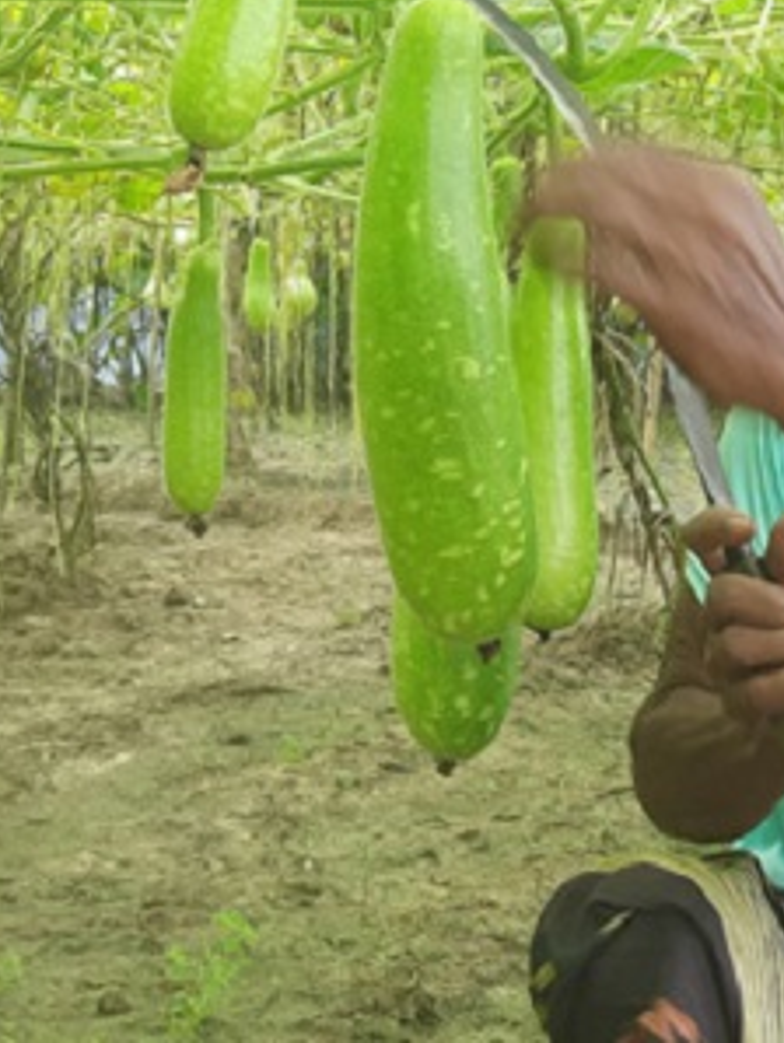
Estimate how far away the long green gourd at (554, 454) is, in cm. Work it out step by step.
Edge pixels: (549, 221), (562, 630)
Real size ~ 31.5 cm
Size in the image = sqrt((562 - 549)**2 + (630 - 221)**2) = 409 px
Focal length ~ 1870 px
Depth = focal length * real size / size in the image = 1870 * 31.5 / 409 = 144.0 cm
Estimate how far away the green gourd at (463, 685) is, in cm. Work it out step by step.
Edge pixels: (400, 596), (445, 774)
Real size ~ 14.2 cm
Size in the image = sqrt((445 - 400)**2 + (774 - 596)**2) = 184 px
Depth = focal length * real size / size in the image = 1870 * 14.2 / 184 = 144.3 cm
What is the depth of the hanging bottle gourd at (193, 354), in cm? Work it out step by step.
Edge pixels: (201, 218), (199, 530)
Real size ~ 34.6 cm
Size in the image = sqrt((201 - 199)**2 + (530 - 218)**2) = 312 px
Depth = focal length * real size / size in the image = 1870 * 34.6 / 312 = 207.4 cm
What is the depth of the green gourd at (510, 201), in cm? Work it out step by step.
Edge pixels: (507, 155), (507, 248)
Real size ~ 9.5 cm
Size in the image = 248 - 155 = 93 px
Depth = focal length * real size / size in the image = 1870 * 9.5 / 93 = 191.0 cm
